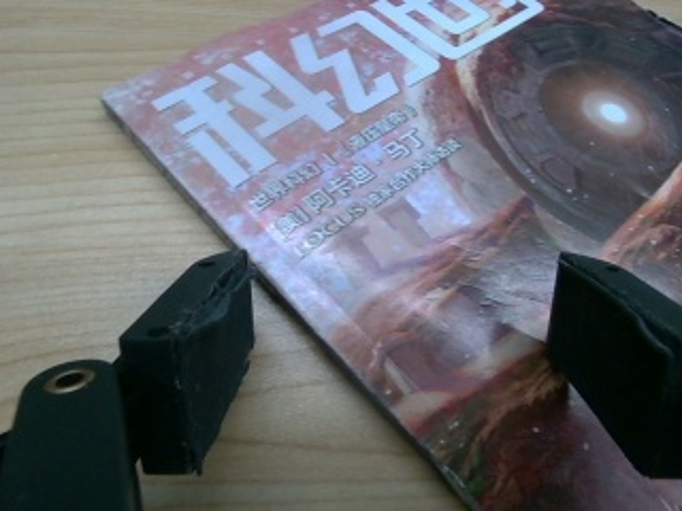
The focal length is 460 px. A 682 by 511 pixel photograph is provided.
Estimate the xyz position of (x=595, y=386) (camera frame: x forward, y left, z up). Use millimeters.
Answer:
(78, -44, -23)

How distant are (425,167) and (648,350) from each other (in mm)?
81

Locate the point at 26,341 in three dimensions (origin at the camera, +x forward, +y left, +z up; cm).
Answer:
(10.5, 7.0, -1.9)

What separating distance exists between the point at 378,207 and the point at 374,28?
0.259 ft

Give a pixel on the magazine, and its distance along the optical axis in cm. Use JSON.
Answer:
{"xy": [504, 203], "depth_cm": 12.8}

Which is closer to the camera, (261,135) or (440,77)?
(261,135)

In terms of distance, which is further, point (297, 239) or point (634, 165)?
point (634, 165)

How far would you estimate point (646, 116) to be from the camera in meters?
0.15

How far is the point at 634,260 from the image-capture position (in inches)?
4.78

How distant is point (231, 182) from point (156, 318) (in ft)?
0.20

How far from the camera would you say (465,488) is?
0.09m

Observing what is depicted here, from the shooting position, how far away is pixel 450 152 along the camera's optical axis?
13.6 centimetres

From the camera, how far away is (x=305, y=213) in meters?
0.12

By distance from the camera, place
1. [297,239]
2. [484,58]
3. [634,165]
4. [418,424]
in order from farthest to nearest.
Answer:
[484,58] > [634,165] > [297,239] > [418,424]

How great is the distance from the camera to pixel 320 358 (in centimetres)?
10.7

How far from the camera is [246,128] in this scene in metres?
0.13

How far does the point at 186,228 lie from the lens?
0.12m
